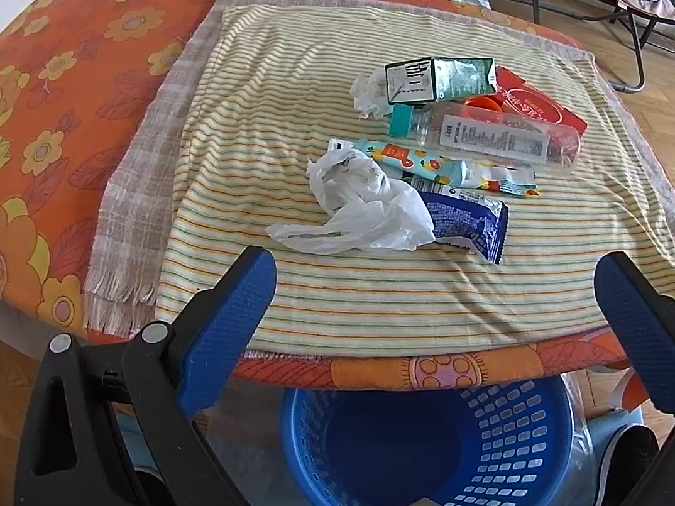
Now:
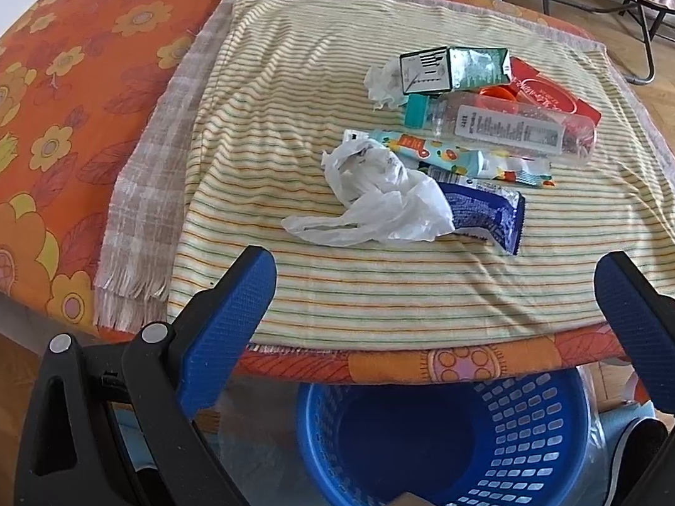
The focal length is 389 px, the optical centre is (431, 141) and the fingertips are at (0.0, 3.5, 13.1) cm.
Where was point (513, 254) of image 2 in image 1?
[495, 263]
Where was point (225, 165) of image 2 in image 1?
[212, 173]
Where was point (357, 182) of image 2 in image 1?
[340, 191]
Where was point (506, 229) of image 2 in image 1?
[488, 239]
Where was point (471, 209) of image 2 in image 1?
[453, 218]
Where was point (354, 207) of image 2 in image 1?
[337, 216]
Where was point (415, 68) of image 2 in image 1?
[400, 78]
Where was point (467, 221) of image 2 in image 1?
[449, 230]
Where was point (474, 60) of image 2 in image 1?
[458, 70]
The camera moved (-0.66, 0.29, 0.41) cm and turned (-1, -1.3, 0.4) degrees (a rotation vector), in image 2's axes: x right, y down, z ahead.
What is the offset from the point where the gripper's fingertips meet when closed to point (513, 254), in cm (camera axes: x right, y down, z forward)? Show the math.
Same point in image 1: (495, 263)
Lens distortion: small
With the camera's turn undone = (495, 263) rotated by (1, 1.3, -0.4) degrees = (505, 256)
Parallax in x = 505 - 513 = -8 px, too small to triangulate
Depth by eye ≈ 29.7 cm
Right of the camera ≈ 6.6 cm
Down from the camera ≈ 9.0 cm
Offset = (right, down, depth) - fingertips = (6.6, 9.0, 29.7) - (0.0, 3.5, 13.1) = (6.6, 5.5, 16.6) cm
If I closed now, would that point be between the fingertips? no
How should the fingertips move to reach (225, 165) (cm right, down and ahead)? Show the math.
Same point in image 1: (212, 173)
Lens distortion: too large to triangulate
Depth by eye ≈ 29.5 cm
Right of the camera ≈ -17.4 cm
Down from the camera ≈ 2.0 cm
Offset = (right, down, depth) - fingertips = (-17.4, 2.0, 29.5) - (0.0, 3.5, 13.1) = (-17.4, -1.5, 16.4) cm
If I closed now, would that point be between the fingertips? no
